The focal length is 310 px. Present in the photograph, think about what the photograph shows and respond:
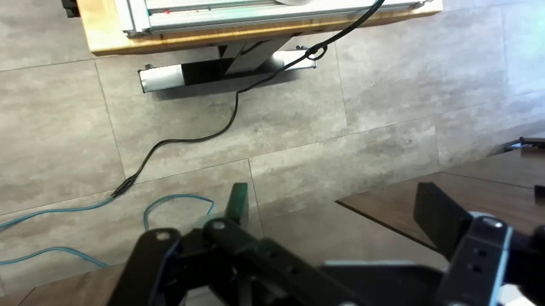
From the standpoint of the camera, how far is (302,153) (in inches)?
49.56

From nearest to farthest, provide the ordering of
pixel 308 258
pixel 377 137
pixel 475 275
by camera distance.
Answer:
pixel 475 275, pixel 308 258, pixel 377 137

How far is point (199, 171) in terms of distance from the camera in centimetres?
119.5

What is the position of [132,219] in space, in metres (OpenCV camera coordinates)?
(-0.529, 0.244, 1.174)

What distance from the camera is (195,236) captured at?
0.118 m

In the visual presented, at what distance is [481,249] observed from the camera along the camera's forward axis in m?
0.093

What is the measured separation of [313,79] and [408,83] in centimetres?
43.7

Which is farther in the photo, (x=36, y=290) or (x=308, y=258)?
(x=36, y=290)

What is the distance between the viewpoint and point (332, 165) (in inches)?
50.61

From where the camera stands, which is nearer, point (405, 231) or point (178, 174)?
point (405, 231)

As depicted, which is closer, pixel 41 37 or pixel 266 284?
pixel 266 284

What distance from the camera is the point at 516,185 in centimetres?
96.4

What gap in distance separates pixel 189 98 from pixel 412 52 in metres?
0.954

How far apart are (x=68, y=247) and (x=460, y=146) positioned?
166.9 centimetres

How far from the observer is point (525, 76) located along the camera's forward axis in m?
1.507

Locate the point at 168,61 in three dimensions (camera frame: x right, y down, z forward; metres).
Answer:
(-0.379, -0.338, 1.128)

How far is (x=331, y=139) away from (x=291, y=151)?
0.177 m

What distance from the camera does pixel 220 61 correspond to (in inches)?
44.17

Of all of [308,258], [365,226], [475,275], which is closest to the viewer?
[475,275]

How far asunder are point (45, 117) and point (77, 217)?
36.9 cm

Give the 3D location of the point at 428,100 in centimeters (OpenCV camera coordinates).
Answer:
(68.3, -24.2, 138.0)

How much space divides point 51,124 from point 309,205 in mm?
981

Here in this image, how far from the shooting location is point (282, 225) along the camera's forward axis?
1048mm
